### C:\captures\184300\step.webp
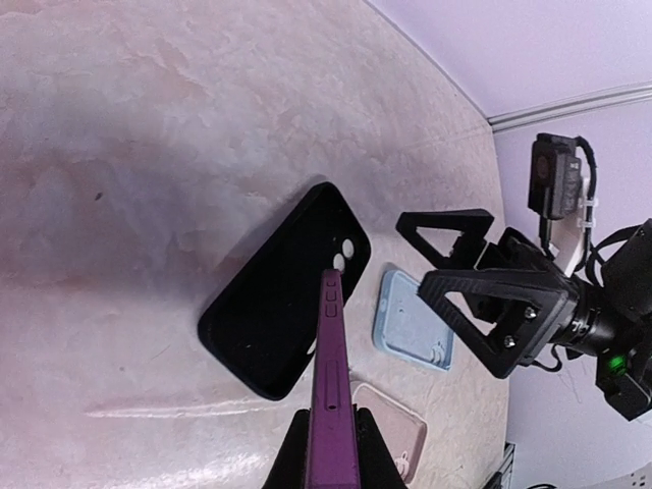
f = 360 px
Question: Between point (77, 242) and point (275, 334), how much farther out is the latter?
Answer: 7.9 centimeters

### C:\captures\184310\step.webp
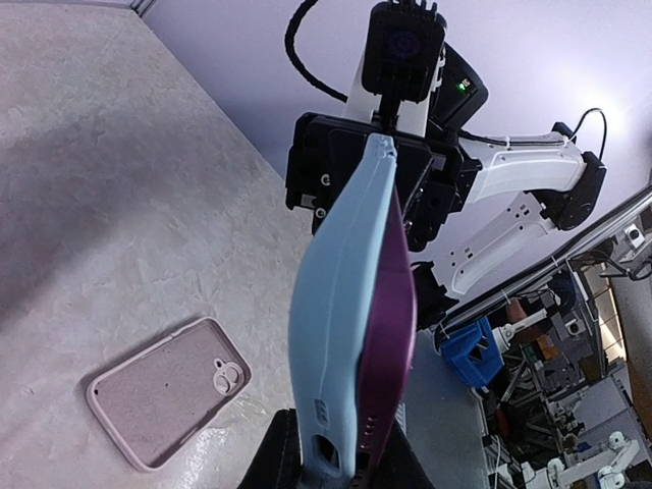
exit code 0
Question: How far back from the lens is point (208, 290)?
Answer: 34.8 centimeters

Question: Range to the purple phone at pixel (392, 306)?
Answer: 5.9 centimeters

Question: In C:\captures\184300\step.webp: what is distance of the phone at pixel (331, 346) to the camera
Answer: 8.7 centimeters

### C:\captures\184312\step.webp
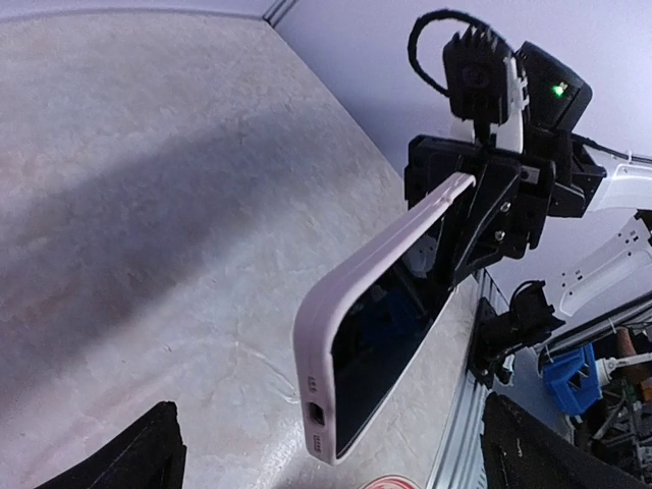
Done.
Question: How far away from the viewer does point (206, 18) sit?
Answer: 49.6 centimeters

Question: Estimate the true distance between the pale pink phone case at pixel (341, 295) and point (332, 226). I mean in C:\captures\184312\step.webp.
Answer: 36.4 centimeters

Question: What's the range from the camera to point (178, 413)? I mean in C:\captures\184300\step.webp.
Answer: 17.2 centimeters

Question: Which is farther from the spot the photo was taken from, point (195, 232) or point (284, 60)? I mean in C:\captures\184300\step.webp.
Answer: point (284, 60)

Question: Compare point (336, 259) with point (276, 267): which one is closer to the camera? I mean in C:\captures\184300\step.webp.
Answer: point (276, 267)

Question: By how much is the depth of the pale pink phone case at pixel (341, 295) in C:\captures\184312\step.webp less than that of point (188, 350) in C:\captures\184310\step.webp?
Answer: 19.7 centimeters

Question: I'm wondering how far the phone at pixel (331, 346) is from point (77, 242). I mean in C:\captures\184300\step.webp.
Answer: 13.7 centimeters

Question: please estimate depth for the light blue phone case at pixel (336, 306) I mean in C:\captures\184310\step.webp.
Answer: 5.8 centimeters

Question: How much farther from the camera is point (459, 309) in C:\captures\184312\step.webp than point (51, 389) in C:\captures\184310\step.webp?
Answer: 40.9 centimeters

